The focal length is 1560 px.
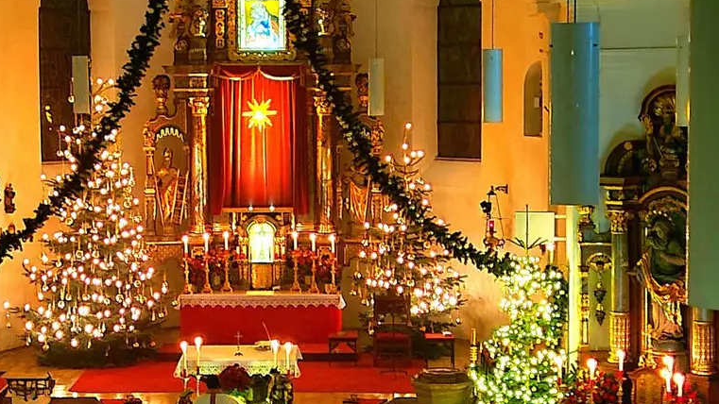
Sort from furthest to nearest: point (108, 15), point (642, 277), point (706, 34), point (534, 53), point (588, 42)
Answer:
point (108, 15), point (534, 53), point (642, 277), point (588, 42), point (706, 34)

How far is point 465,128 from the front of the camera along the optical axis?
83.2ft

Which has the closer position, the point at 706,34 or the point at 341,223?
the point at 706,34

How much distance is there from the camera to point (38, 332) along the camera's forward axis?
22260mm

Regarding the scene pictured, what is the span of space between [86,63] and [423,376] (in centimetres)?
536

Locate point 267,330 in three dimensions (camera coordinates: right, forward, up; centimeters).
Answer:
(-138, 2345, -194)

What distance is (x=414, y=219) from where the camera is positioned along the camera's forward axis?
1587 cm

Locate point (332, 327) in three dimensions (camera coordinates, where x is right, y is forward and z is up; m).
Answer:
(-0.42, 23.76, -1.90)

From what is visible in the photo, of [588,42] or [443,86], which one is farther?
[443,86]

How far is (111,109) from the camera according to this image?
15.3m

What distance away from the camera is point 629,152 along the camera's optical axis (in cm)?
1563

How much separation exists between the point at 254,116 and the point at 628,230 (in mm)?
10507

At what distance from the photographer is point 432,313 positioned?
2363 centimetres

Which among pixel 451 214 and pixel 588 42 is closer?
pixel 588 42

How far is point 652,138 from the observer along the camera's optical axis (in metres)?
15.5

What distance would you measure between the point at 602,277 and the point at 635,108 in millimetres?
1729

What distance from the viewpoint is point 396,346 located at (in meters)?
22.7

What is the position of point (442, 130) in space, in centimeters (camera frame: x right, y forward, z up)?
(135, 2565, 116)

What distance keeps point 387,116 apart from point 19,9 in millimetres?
6239

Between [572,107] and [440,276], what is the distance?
38.1 feet

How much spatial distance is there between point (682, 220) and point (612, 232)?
2.53ft

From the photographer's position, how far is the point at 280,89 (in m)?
25.1

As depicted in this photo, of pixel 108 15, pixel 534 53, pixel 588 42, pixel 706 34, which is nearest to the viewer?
pixel 706 34
